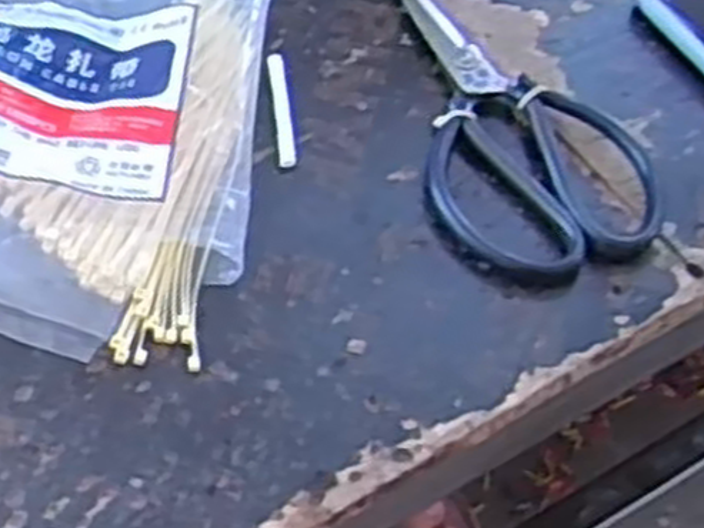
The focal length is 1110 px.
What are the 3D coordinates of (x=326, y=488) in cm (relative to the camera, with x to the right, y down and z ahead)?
(-1.0, 8.0, 40.1)

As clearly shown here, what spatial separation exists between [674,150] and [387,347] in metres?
0.171

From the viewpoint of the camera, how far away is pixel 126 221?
1.469 feet

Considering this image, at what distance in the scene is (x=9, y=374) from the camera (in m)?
0.413

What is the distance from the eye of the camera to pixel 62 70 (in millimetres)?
477

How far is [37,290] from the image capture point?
15.95 inches

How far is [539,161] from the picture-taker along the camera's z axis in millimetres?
504

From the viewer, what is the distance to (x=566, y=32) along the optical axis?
0.557 m

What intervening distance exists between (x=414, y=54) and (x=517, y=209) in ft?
0.323

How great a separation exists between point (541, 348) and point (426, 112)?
129 millimetres

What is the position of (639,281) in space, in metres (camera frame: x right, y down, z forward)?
(0.116, 0.007, 0.471)

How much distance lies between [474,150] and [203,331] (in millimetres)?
152

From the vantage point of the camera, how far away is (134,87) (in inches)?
18.78

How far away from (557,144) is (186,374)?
0.659ft

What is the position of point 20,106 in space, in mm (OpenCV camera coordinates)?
(-139, -66, 455)

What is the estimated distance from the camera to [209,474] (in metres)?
0.398

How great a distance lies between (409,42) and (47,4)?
172mm

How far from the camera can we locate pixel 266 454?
0.405 metres
